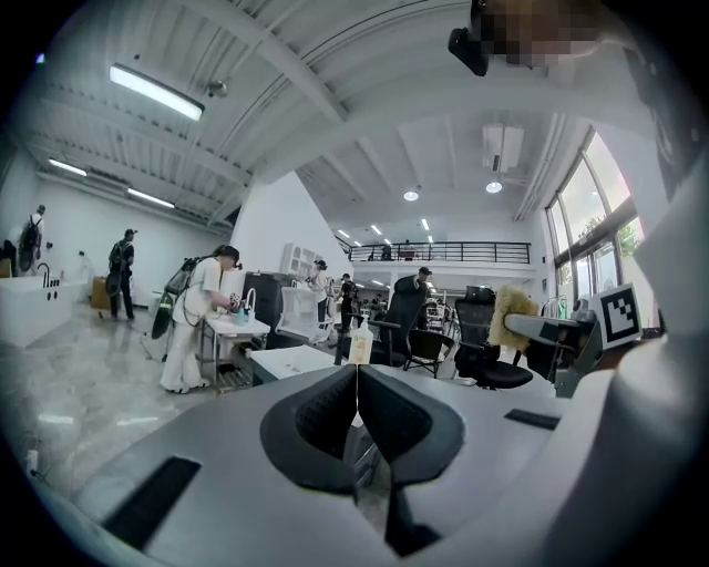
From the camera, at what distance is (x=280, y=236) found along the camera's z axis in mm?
3201

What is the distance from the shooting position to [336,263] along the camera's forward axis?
482.0 centimetres

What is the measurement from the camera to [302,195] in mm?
3698

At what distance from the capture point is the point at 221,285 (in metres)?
1.776

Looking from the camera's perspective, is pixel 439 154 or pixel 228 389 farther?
pixel 439 154

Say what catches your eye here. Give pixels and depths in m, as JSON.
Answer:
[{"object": "soap bottle", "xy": [359, 342], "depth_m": 0.808}]

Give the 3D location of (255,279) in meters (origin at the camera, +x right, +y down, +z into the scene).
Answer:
(-1.253, -0.015, 1.920)

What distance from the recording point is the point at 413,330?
54.29 inches

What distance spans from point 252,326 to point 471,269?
605.6 cm

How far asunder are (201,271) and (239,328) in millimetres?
645

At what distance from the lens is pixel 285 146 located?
63.98 inches

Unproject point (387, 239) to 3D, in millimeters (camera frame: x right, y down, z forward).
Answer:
(1511, -1967, 7812)

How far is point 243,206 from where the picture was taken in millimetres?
1964

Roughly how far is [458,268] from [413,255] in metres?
1.846

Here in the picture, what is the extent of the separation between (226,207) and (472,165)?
6.991 m

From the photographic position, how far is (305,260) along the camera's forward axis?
3.606m

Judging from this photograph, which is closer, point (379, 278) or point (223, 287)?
point (223, 287)
